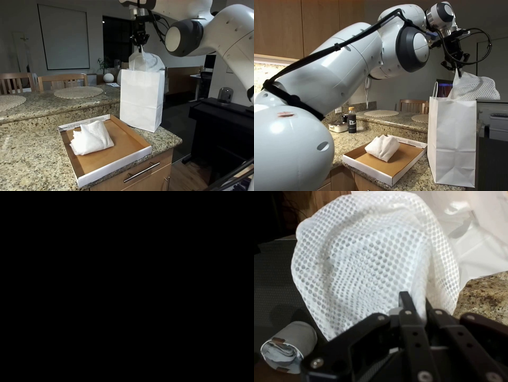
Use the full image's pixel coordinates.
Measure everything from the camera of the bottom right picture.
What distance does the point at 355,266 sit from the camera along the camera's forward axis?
186 mm

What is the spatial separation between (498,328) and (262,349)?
194.0 cm

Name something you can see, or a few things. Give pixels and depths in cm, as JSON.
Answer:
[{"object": "grey cylindrical container", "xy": [290, 347], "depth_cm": 159.6}]

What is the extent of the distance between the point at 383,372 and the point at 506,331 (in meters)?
0.072

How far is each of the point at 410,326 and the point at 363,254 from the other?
98 millimetres

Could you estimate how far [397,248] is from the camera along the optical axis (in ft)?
0.573

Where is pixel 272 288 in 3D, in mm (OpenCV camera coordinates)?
(-1004, 18, 1776)

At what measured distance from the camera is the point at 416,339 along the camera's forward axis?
9.3 centimetres

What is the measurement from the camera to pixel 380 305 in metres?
0.180

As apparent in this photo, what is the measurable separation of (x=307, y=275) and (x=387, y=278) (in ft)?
0.256

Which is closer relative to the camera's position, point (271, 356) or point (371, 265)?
point (371, 265)

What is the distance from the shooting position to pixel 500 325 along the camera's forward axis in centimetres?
11.3

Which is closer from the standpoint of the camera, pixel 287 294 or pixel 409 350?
pixel 409 350

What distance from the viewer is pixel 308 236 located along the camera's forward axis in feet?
0.634

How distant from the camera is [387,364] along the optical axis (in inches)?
3.42

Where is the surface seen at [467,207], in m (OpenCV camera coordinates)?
(0.177, -0.161, 0.403)

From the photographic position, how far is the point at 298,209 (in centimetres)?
145.5

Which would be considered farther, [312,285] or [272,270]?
[272,270]
